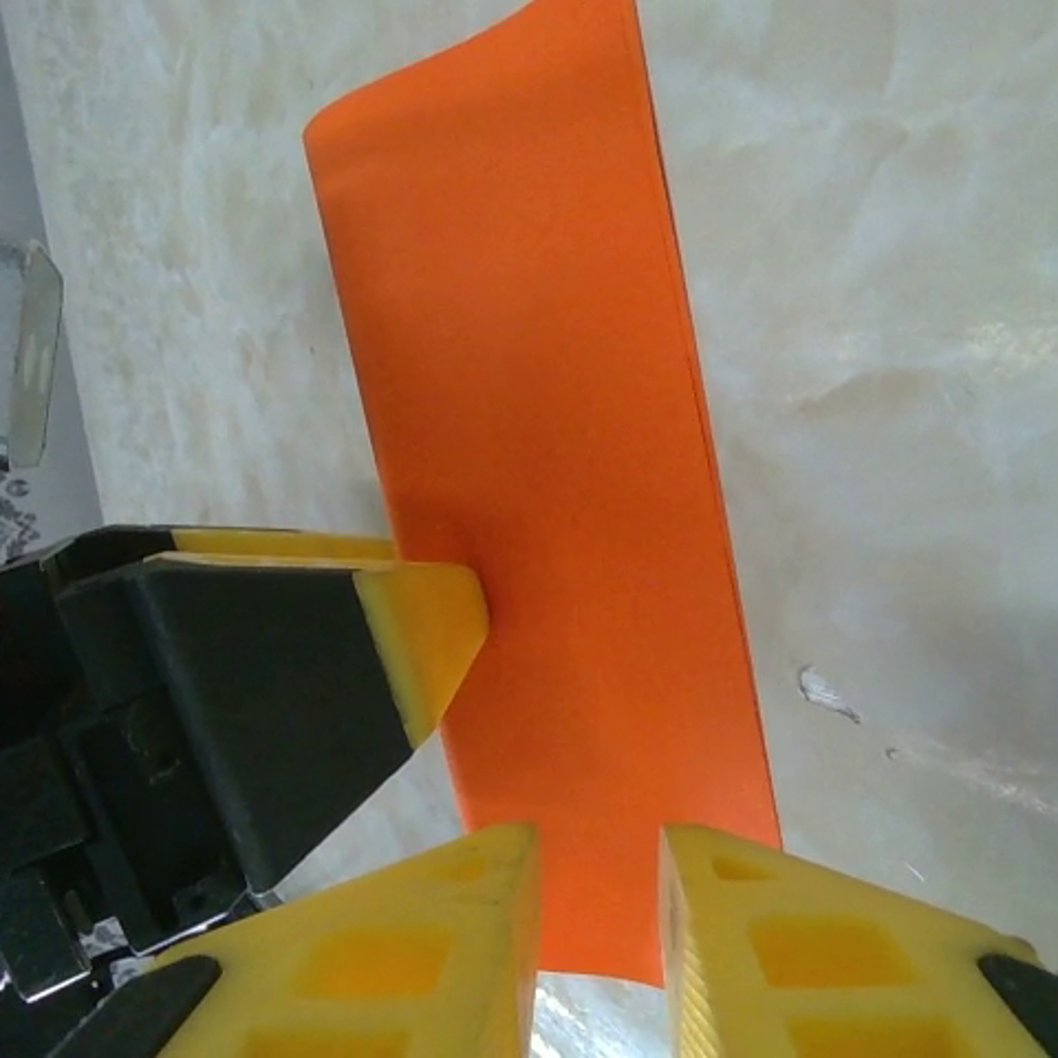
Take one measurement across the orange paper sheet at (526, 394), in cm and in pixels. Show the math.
Actual size ≈ 20.3 cm
Opposite edges: (464, 45), (631, 978)
Apparent size = √((631 - 464)² + (978 - 45)²) = 948 px
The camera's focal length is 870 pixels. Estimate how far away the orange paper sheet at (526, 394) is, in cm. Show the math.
Depth = focal length × actual size / apparent size = 870 × 20.3 / 948 = 18.6 cm
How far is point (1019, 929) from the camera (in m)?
0.119
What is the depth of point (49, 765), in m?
0.138
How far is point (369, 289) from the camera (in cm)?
20.8
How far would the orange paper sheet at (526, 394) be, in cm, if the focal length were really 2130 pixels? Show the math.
Depth = focal length × actual size / apparent size = 2130 × 20.3 / 948 = 45.6 cm
